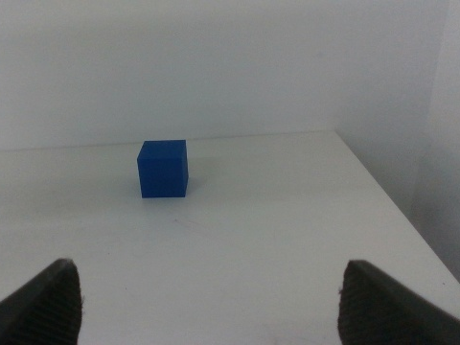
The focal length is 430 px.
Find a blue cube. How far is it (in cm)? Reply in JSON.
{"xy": [163, 168], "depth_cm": 47.5}
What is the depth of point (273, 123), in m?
0.649
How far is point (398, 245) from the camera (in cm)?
38.5
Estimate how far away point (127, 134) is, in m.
0.660
